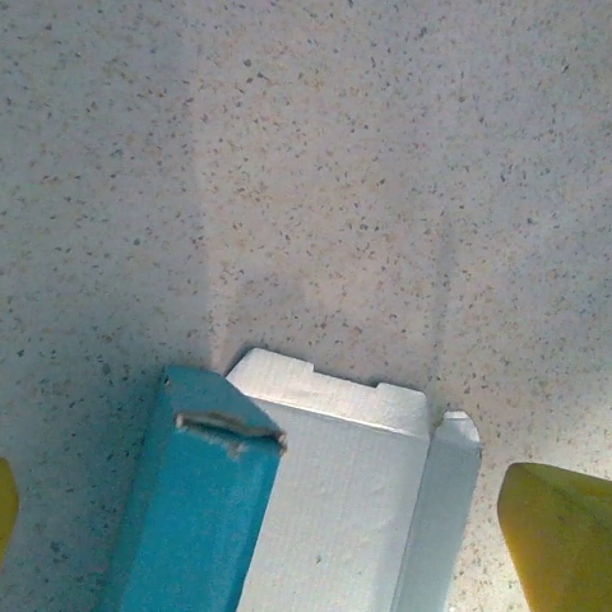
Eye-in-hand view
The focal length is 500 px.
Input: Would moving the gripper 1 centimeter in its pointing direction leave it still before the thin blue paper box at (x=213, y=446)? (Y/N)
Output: Y
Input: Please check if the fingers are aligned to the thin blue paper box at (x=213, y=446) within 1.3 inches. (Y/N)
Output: Y
